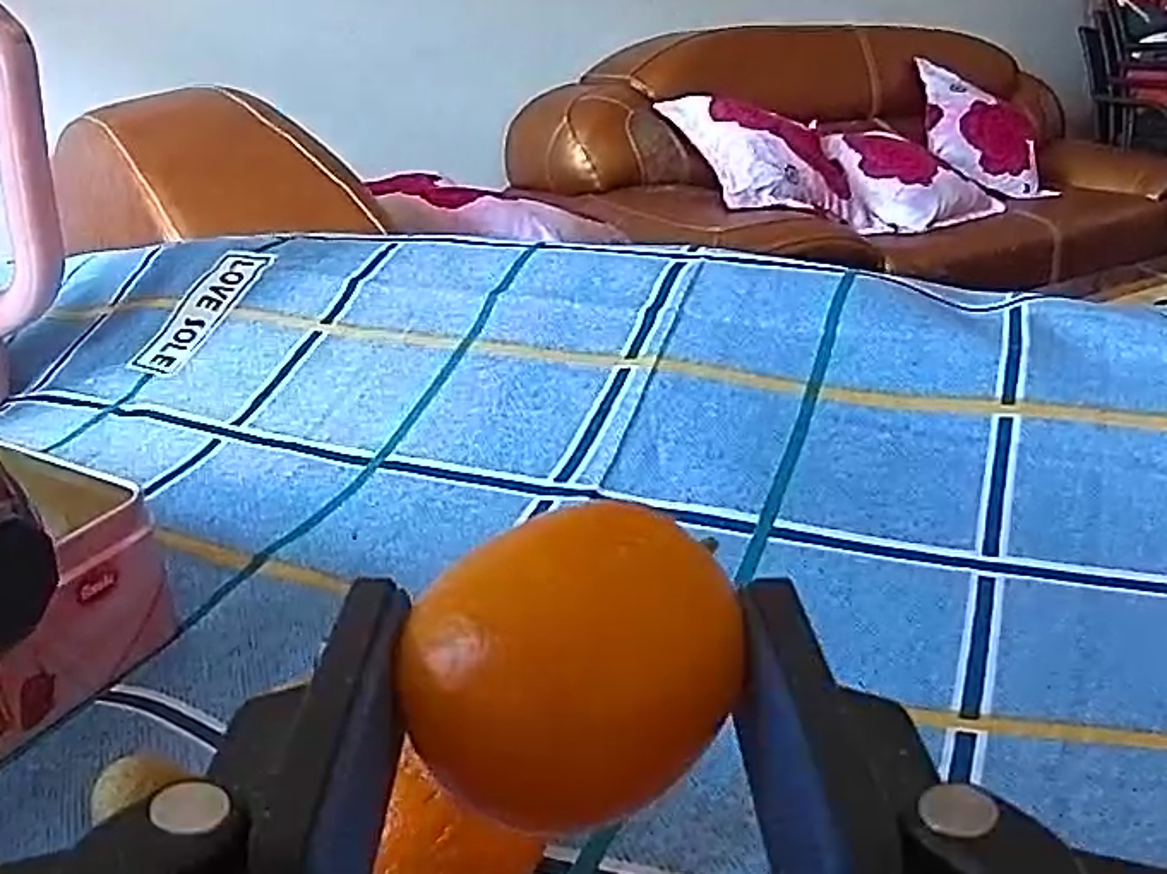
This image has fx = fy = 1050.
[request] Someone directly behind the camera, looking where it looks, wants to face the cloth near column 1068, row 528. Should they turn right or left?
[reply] right
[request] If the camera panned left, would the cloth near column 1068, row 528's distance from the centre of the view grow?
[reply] yes
